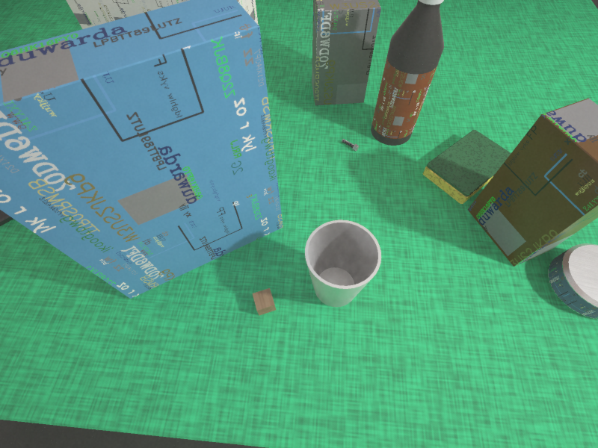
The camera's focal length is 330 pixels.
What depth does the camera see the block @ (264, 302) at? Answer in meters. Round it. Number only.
0.38
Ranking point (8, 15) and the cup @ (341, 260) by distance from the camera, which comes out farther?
point (8, 15)
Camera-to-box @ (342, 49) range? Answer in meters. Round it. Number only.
0.50
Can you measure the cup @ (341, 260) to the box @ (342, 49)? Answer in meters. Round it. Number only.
0.32
